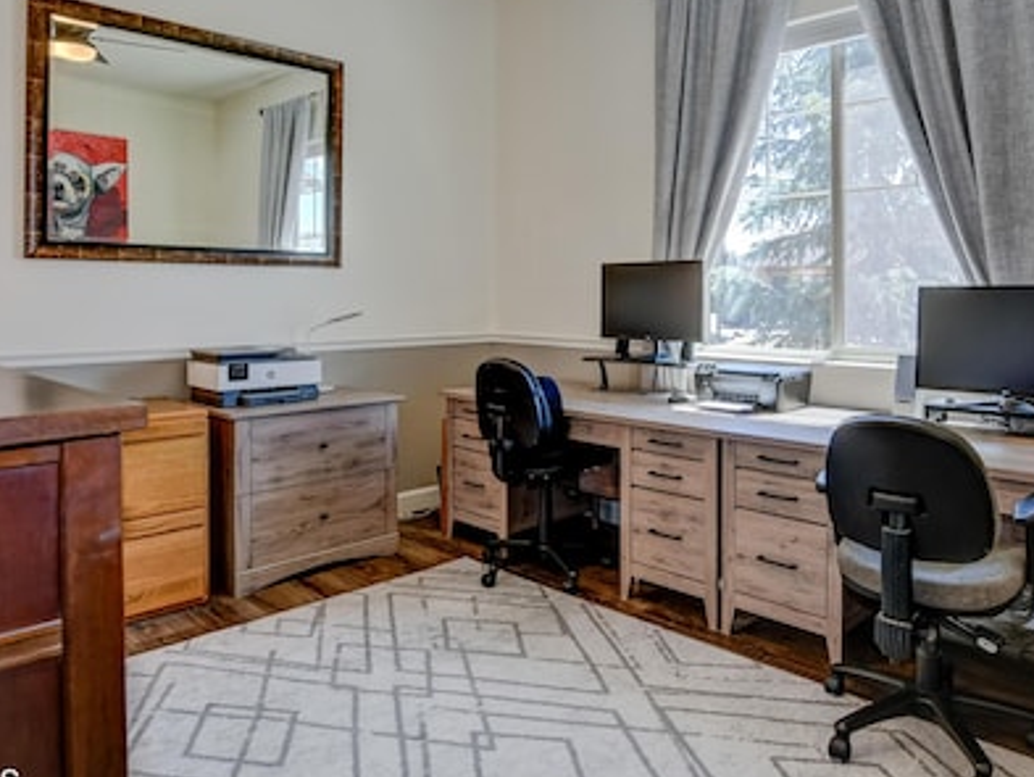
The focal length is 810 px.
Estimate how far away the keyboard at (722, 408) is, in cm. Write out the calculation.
Edge pixels: (694, 404), (757, 410)
Physical size ≈ 25.8 cm
Size in the image = √((757 - 694)² + (410 - 404)²) = 63 px
Depth = focal length · physical size / size in the image = 810 · 25.8 / 63 = 331.7 cm
